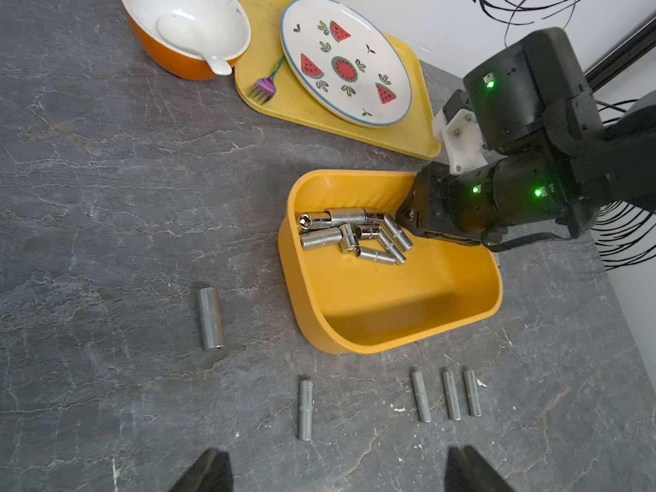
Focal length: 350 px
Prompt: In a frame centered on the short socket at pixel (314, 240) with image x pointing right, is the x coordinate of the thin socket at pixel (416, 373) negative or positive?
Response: Positive.

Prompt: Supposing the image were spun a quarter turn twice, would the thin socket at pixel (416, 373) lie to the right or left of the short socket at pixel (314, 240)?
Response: Left.

